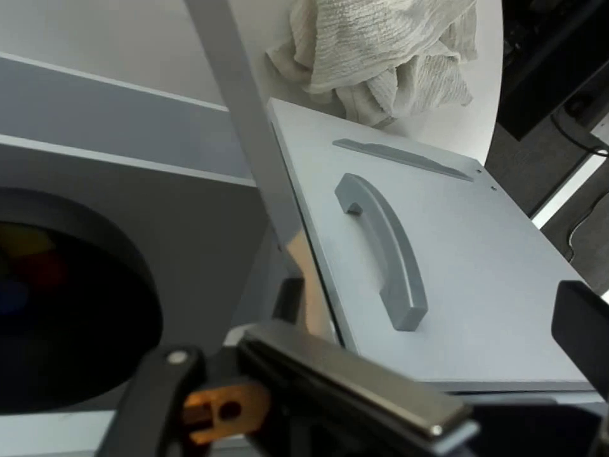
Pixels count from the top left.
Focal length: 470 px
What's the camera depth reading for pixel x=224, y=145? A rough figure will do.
That's 17 inches.

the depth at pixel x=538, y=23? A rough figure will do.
I'd estimate 46 inches.

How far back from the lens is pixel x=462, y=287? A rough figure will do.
Looks like 12 inches.

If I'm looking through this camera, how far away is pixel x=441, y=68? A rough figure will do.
Depth: 19 inches.

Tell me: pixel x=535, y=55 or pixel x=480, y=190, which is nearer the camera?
Pixel x=480, y=190 is closer to the camera.

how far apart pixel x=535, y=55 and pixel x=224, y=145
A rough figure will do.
Looks like 41 inches.

